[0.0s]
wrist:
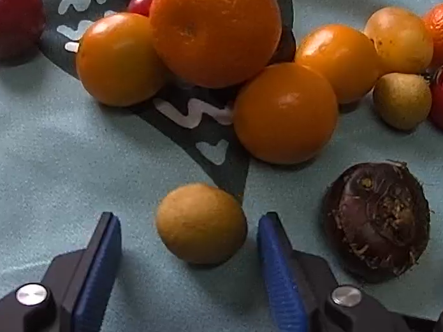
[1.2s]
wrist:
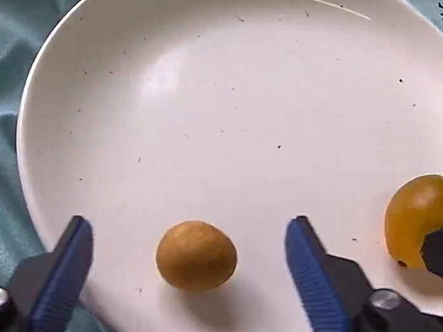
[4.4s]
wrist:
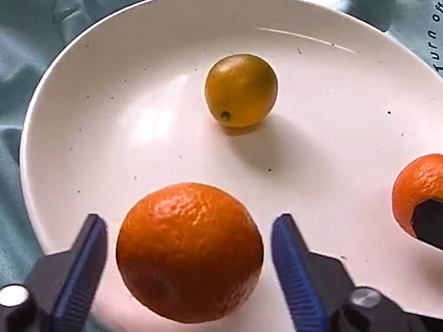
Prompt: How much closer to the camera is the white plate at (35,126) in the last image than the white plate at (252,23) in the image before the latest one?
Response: 72 millimeters

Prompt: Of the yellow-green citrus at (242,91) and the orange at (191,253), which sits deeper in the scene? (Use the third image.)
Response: the yellow-green citrus

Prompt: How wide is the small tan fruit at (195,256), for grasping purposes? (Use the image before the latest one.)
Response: 27 millimeters

